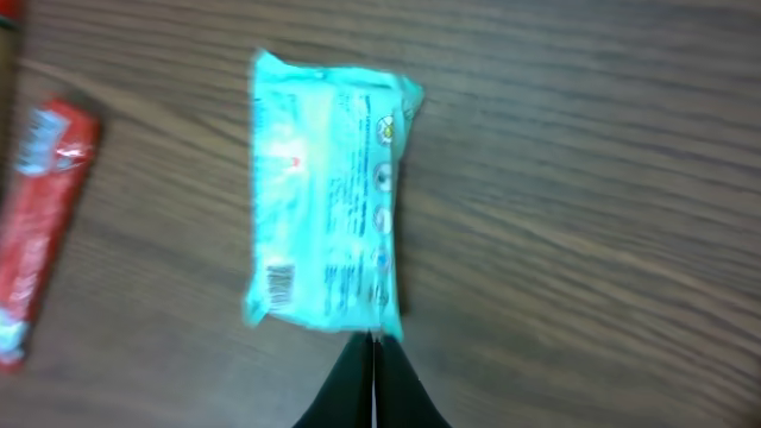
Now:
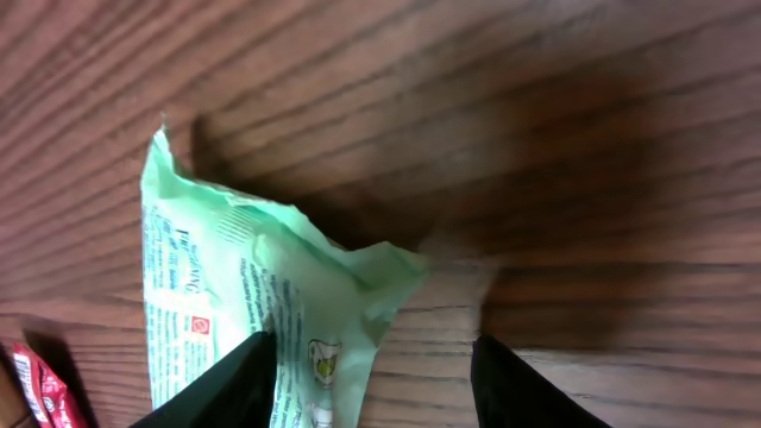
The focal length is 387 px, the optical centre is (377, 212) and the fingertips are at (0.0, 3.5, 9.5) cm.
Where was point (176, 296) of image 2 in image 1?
[279, 146]
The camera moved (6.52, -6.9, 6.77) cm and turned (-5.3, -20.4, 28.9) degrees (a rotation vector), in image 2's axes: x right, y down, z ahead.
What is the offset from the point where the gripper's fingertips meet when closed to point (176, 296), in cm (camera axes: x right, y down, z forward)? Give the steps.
Match in image 1: (279, 146)
Lens distortion: small
With the camera's turn undone = (279, 146) rotated by (5.3, 20.4, -28.9) degrees = (385, 134)
Parallax in x = 385 - 176 = 209 px
Pixels from centre = 385 - 377 = 8 px
Depth = (focal length * move right - pixels from centre * move ahead) / parallax = (387 * 6.52 - 8 * 6.77) / 209 = (2523.24 - 54.16) / 209 = 2469.08 / 209 = 11.8 cm
Right of the camera = (x - centre x) * depth / focal length = (176 - 377) * 11.8 / 387 = -6.1 cm
Down from the camera = (y - centre y) * depth / focal length = (296 - 212) * 11.8 / 387 = 2.6 cm
From the fingertips = (right, down, depth) - fingertips = (-6.1, 2.6, 11.8) - (0.0, 3.5, 9.5) = (-6.1, -0.9, 2.3) cm
Between the fingers? no
